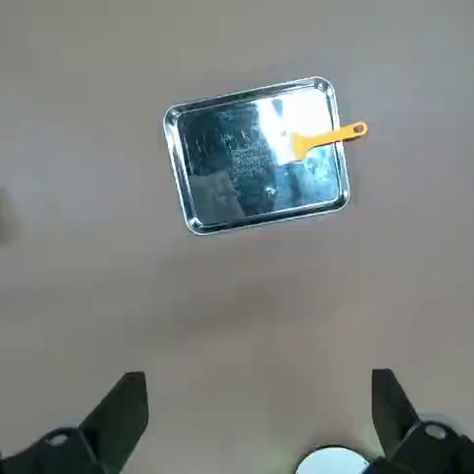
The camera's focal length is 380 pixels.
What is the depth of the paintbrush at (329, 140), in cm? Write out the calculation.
Physical size ≈ 10.8 cm
Edges: (293, 146), (363, 135)
Apparent size = √((363 − 293)² + (146 − 135)²) = 71 px
Distance = focal length × physical size ÷ apparent size = 380 × 10.8 ÷ 71 = 57.8 cm
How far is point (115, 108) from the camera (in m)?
0.601
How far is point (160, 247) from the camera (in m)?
0.640
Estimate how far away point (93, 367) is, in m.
0.685
